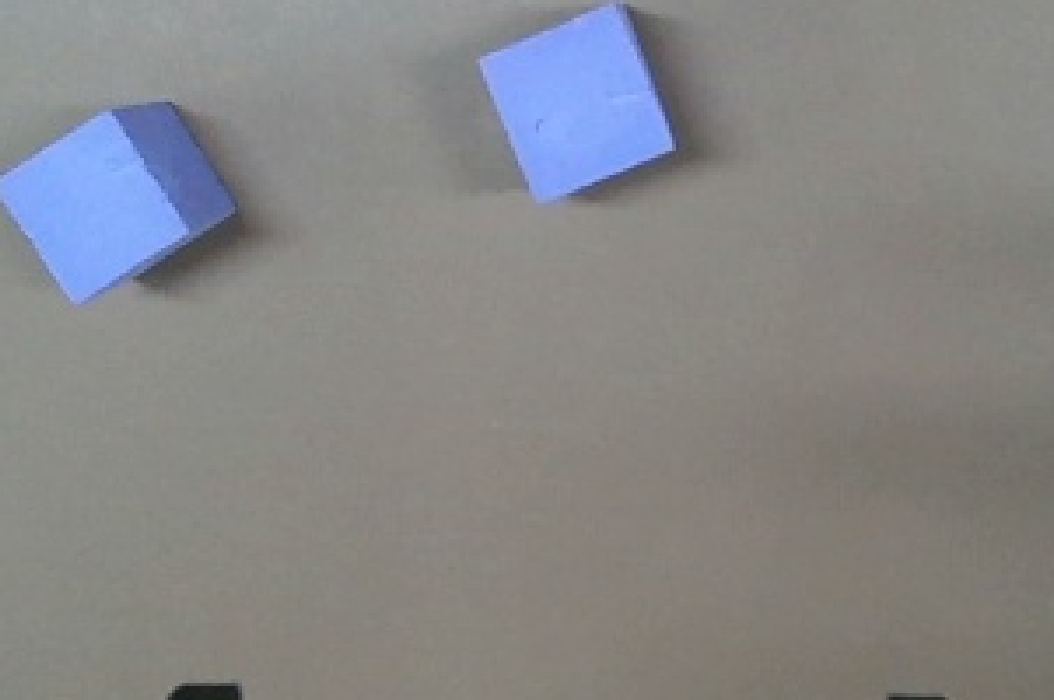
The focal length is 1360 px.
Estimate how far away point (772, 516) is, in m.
0.622
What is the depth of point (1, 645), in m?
0.643
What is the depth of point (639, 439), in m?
0.617
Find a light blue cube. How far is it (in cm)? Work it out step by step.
Pixel: (113, 197)
Edges: (37, 245), (197, 144)
Span in pixels = √((197 − 37)² + (245 − 144)²) = 189 px
True span ≈ 7.7 cm
Depth = focal length × true span / span in pixels = 1360 × 7.7 / 189 = 55.4 cm
